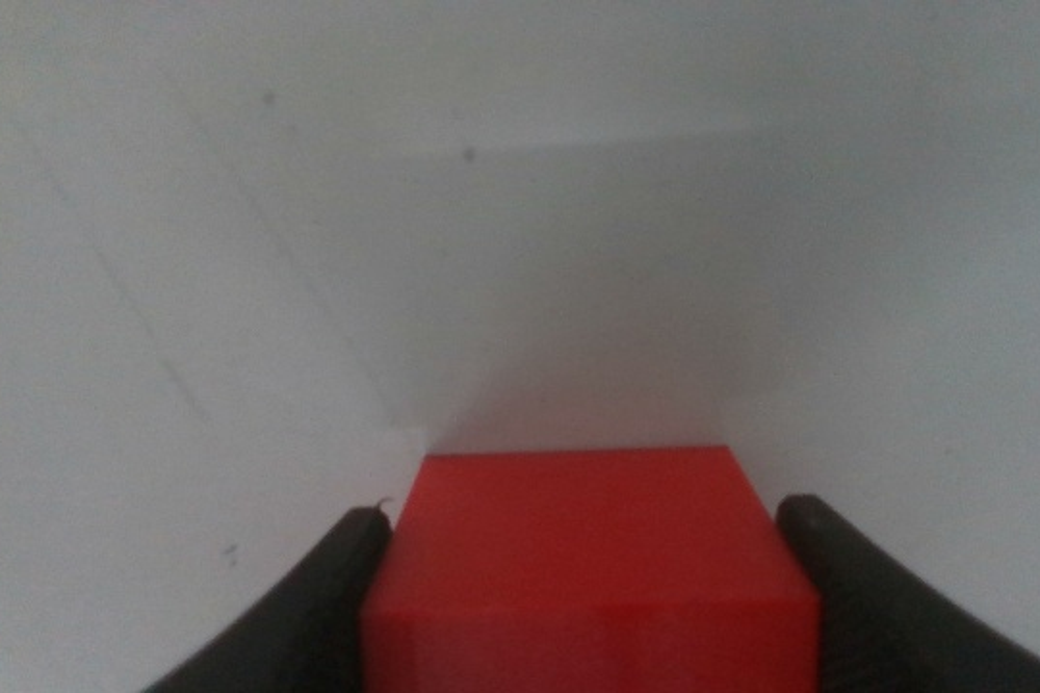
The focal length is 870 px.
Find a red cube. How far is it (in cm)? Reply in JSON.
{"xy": [586, 568], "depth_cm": 10.1}
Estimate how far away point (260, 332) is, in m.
0.139
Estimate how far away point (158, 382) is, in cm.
14.0
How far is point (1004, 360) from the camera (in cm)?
14.5
